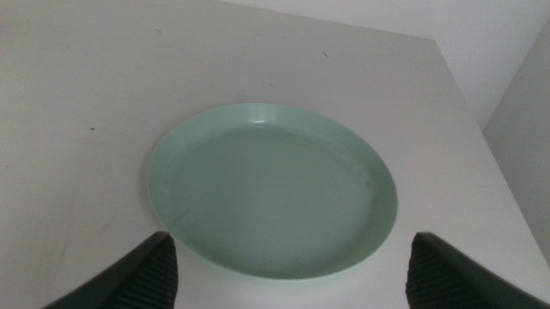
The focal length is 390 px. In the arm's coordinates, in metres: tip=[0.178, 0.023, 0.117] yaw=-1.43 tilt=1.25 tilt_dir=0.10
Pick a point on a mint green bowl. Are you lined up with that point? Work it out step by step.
Mint green bowl: pixel (271, 193)
Going straight down, the gripper lands: below the image
Offset right in the image ≈ 0.005 m
Offset up in the image ≈ 0.149 m
Image right, in the arm's axes = (cos(yaw), sin(yaw)) = (cos(-1.43), sin(-1.43)) = (0.140, -0.990)
Image up, in the arm's axes = (-sin(yaw), cos(yaw)) = (0.990, 0.140)
Move = offset right × image right + offset up × image up = 0.005 × (0.140, -0.990) + 0.149 × (0.990, 0.140) = (0.148, 0.016) m
Goal = tip + move = (0.178, 0.023) + (0.148, 0.016) = (0.326, 0.039) m
Length of the move = √(0.148² + 0.016²) = 0.149 m
Lined up (within 0.02 m)? 0.149 ≥ 0.02, so no
